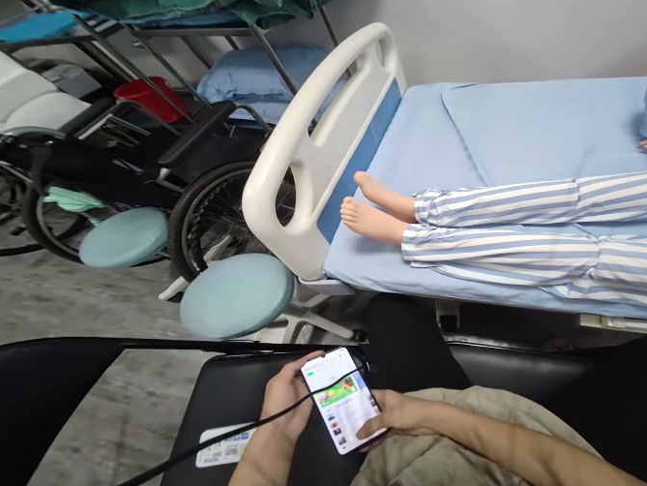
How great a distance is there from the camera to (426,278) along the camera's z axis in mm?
565

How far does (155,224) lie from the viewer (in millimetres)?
1169

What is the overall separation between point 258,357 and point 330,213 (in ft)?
1.567

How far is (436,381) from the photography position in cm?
75.1

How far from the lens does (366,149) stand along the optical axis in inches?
30.61

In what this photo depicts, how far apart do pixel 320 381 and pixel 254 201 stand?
1.202 feet

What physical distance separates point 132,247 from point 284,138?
81.3cm

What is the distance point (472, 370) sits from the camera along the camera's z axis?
0.529m

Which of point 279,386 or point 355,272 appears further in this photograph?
point 355,272

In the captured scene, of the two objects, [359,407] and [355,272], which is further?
[355,272]

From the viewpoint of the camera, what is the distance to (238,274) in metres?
0.887

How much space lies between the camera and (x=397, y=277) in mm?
590

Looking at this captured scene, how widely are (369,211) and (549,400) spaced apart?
1.796 ft

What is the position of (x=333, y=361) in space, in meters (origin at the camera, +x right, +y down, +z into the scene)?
(0.020, 0.239, 0.483)

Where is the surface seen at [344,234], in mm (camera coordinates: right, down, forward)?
(50, -26, 681)

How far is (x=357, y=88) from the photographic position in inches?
27.25

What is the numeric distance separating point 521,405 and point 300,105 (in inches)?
28.76

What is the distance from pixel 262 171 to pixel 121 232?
85.6cm

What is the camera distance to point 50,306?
1791mm

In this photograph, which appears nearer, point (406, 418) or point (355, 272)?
point (406, 418)

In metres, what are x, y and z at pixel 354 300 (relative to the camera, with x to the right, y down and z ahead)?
(0.124, 0.286, 1.156)
